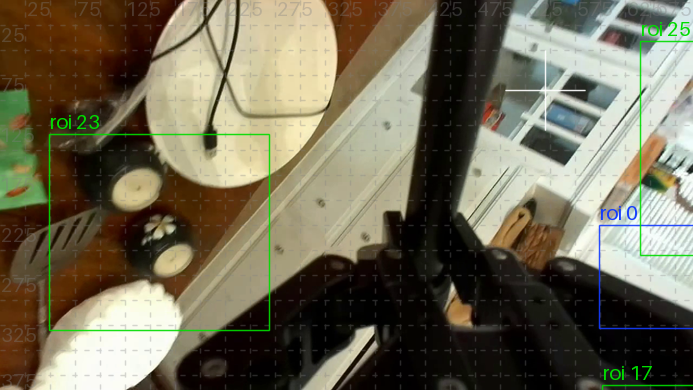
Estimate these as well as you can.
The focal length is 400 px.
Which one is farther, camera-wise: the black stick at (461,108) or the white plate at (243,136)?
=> I'd go with the white plate.
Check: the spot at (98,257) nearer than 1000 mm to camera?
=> Yes.
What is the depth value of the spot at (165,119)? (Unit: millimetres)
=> Depth: 372 mm.
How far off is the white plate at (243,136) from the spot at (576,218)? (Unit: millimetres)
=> Roughly 1524 mm in a straight line.
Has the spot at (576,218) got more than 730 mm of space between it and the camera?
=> Yes.
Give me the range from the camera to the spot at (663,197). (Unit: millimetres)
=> I'd estimate 1708 mm.
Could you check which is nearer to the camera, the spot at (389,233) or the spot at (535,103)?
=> The spot at (389,233) is closer to the camera.
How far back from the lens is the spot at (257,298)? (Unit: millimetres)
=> The spot at (257,298) sits about 1645 mm away.
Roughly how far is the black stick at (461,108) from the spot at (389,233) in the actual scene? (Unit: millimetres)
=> That's roughly 55 mm.
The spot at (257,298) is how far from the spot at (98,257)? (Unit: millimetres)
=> About 1295 mm.
